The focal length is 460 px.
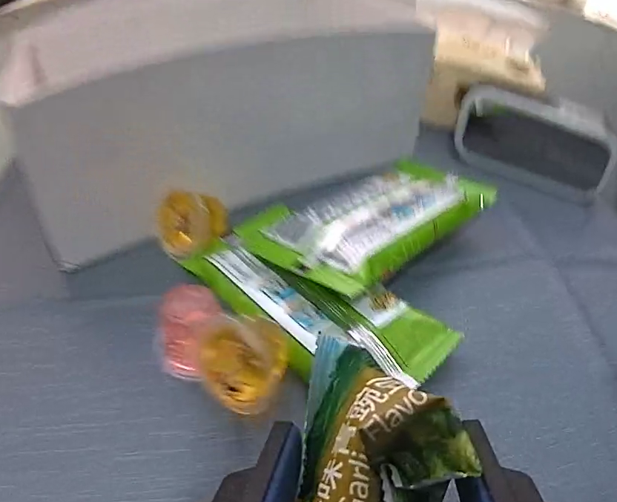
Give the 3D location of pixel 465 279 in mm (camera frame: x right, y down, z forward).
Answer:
(97, 17, 270)

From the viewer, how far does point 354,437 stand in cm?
9.1

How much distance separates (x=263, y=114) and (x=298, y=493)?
23.3 cm

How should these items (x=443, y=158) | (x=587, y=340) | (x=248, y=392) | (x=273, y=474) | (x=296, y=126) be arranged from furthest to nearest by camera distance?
1. (x=443, y=158)
2. (x=296, y=126)
3. (x=587, y=340)
4. (x=248, y=392)
5. (x=273, y=474)

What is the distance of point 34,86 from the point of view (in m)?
0.326

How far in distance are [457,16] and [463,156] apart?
0.136m

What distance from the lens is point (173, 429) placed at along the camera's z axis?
195 millimetres

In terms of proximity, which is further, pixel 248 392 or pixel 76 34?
pixel 76 34

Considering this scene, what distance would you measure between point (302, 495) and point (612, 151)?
0.357 meters

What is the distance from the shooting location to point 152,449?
0.187 metres

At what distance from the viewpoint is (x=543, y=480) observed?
0.566ft

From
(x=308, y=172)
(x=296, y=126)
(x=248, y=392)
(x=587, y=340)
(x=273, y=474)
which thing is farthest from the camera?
(x=308, y=172)

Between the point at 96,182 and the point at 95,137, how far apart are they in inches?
1.14

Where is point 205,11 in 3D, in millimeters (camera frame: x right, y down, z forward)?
(-107, -236, 398)

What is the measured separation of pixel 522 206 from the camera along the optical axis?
13.14 inches

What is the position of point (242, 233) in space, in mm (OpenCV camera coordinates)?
(-41, -11, 284)

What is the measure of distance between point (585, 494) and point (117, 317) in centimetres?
26.5

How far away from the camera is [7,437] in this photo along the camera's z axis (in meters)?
0.184

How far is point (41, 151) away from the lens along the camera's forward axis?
218mm

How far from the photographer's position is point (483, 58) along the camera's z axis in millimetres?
378

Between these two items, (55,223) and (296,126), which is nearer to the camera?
(55,223)

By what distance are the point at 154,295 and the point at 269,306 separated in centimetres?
7.5

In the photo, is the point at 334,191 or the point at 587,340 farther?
the point at 334,191
